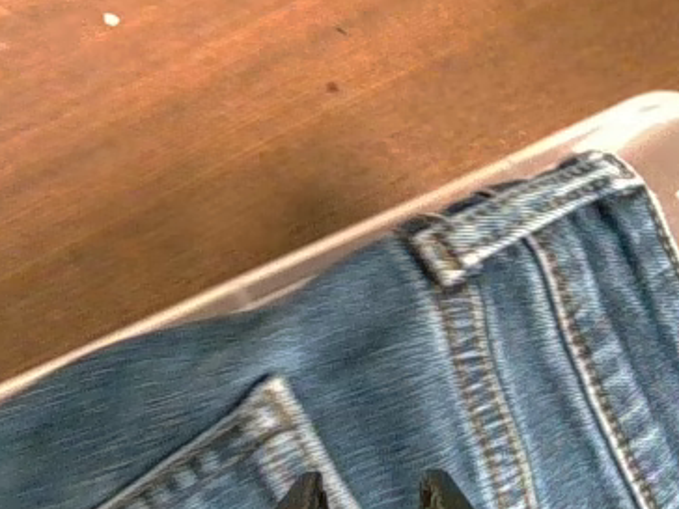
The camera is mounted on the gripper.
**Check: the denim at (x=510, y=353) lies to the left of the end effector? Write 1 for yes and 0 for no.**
0

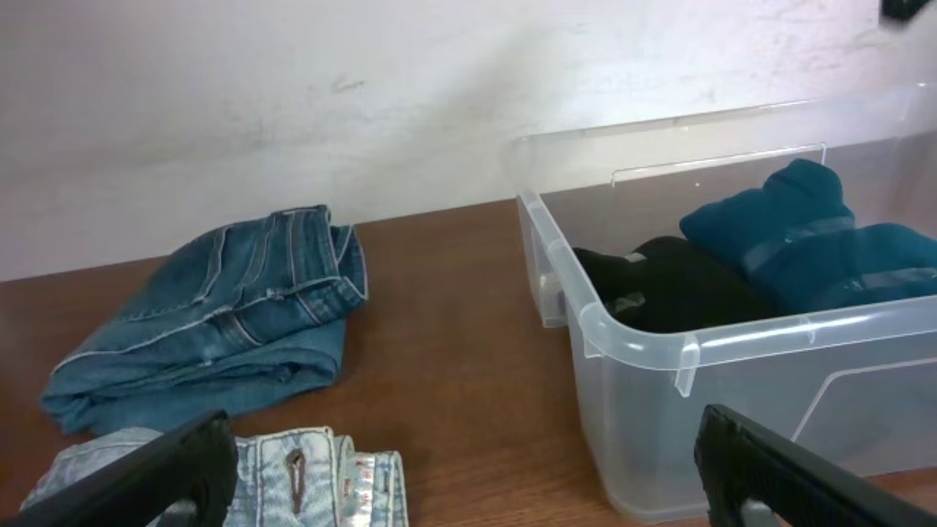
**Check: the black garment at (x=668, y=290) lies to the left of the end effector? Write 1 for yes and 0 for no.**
0

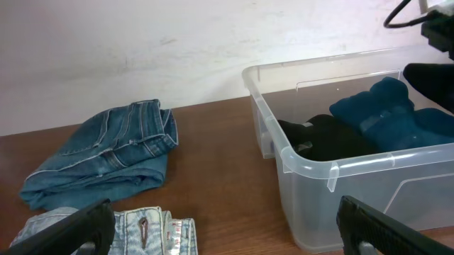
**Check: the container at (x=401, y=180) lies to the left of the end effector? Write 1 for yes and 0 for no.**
0

